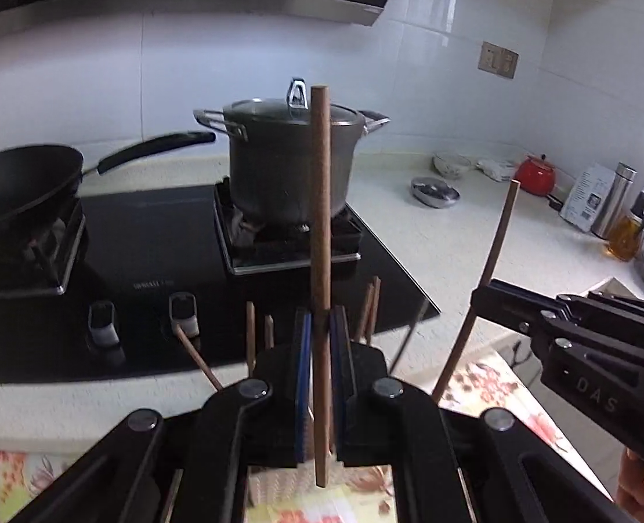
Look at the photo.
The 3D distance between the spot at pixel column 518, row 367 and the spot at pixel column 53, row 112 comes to 1.150 m.
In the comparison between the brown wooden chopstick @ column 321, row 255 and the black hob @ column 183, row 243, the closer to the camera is the brown wooden chopstick.
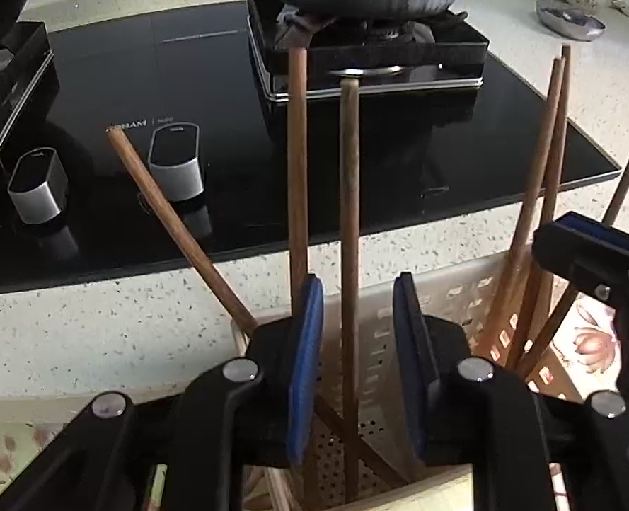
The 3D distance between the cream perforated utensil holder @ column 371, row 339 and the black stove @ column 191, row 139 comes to 0.165 m.
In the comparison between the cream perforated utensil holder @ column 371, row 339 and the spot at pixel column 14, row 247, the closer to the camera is the cream perforated utensil holder @ column 371, row 339.
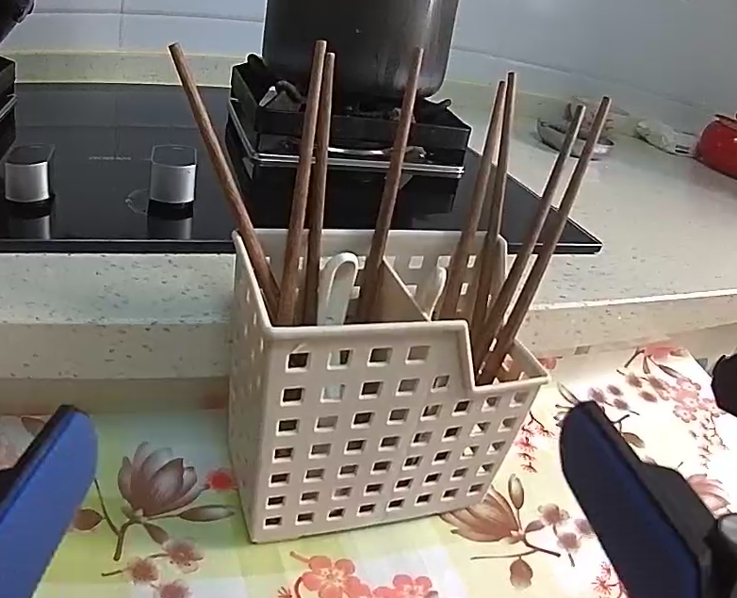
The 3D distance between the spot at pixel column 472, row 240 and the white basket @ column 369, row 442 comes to 0.121 m.
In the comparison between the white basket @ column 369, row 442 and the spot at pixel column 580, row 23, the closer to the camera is the white basket @ column 369, row 442.
